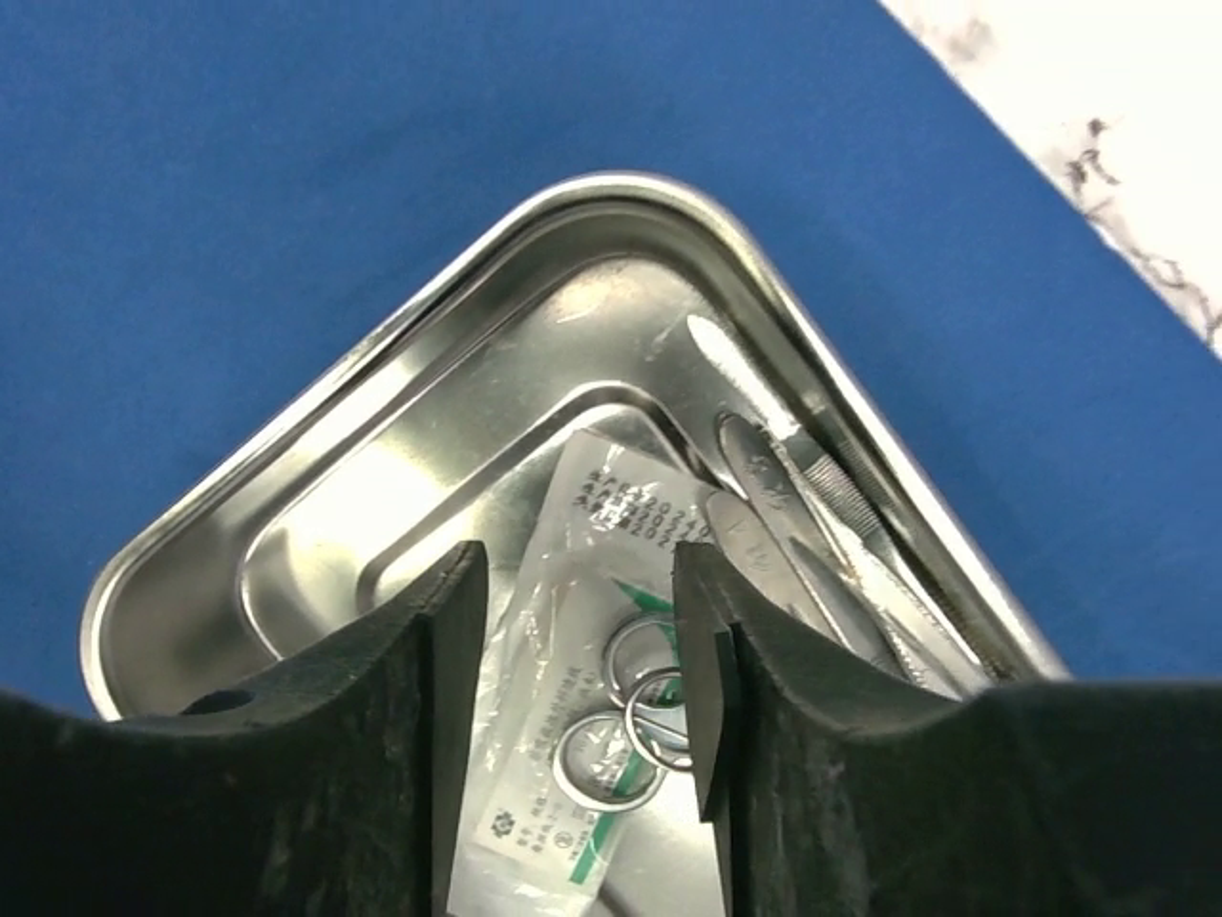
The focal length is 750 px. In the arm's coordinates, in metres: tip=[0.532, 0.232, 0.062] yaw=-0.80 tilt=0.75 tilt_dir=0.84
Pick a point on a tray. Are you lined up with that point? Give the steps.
Tray: at (617, 310)
Where the gripper would land, going straight down: (592, 518)
Offset right in the picture ≈ 0.006 m
Offset up in the picture ≈ 0.050 m
Picture right, in the arm's axes = (cos(yaw), sin(yaw)) = (cos(-0.80), sin(-0.80)) = (0.697, -0.717)
Picture up, in the arm's axes = (-sin(yaw), cos(yaw)) = (0.717, 0.697)
Move = offset right · picture right + offset up · picture up = 0.006 · (0.697, -0.717) + 0.050 · (0.717, 0.697) = (0.040, 0.031) m
Goal = tip + move = (0.532, 0.232) + (0.040, 0.031) = (0.572, 0.263) m
Length of the move = √(0.040² + 0.031²) = 0.051 m
Lined up (within 0.02 m)? 0.051 ≥ 0.02, so no
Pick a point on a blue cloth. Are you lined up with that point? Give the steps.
Blue cloth: at (235, 180)
Where the gripper would land, going straight down: (592, 518)
Offset right in the picture ≈ -0.083 m
Offset up in the picture ≈ 0.081 m
Picture right, in the arm's axes = (cos(yaw), sin(yaw)) = (cos(-0.80), sin(-0.80)) = (0.697, -0.717)
Picture up, in the arm's axes = (-sin(yaw), cos(yaw)) = (0.717, 0.697)
Move = offset right · picture right + offset up · picture up = -0.083 · (0.697, -0.717) + 0.081 · (0.717, 0.697) = (0.000, 0.116) m
Goal = tip + move = (0.532, 0.232) + (0.000, 0.116) = (0.532, 0.348) m
Length of the move = √(0.000² + 0.116²) = 0.116 m
Lined up (within 0.02 m)? 0.116 ≥ 0.02, so no
